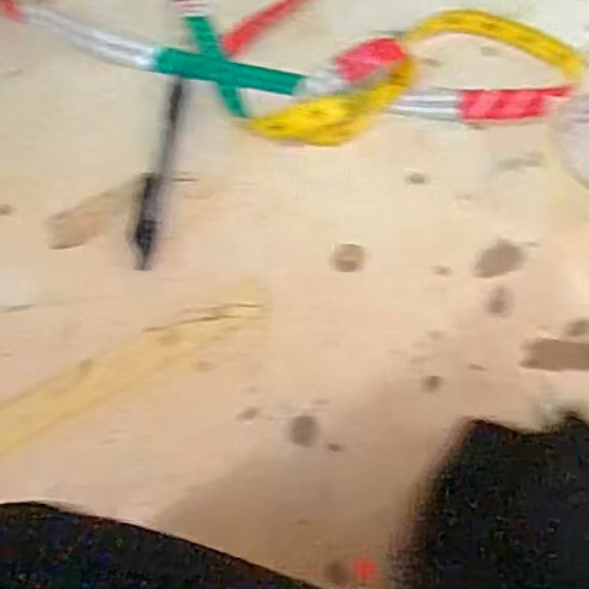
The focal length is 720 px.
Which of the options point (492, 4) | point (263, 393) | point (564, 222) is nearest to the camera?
point (263, 393)

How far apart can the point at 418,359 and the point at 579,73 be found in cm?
22.3

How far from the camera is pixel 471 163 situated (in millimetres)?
429

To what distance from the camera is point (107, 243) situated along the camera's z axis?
402 mm

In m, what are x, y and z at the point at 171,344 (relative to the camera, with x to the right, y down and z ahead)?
(-0.063, 0.026, 0.375)

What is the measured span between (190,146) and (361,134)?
0.339 feet

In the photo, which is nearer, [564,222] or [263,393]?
[263,393]

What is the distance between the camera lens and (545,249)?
0.40 metres

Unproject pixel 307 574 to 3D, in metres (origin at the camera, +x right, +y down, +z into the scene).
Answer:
(0.006, 0.125, 0.321)

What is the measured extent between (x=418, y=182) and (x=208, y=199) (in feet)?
0.41

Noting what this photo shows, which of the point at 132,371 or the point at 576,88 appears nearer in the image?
the point at 132,371

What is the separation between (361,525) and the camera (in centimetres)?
33.6

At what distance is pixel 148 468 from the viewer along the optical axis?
340 millimetres

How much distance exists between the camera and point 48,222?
0.41 meters

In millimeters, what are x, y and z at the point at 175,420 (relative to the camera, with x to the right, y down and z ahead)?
(-58, 62, 355)

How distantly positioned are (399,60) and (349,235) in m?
0.12

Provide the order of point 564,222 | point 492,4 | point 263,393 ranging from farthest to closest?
point 492,4
point 564,222
point 263,393

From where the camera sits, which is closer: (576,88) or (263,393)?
(263,393)

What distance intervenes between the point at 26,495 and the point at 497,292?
0.26 meters

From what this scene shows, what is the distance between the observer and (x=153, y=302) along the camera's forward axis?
388 mm

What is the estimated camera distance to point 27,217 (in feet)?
1.36

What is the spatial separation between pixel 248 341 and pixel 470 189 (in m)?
0.16

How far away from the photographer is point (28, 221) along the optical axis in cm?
41.3
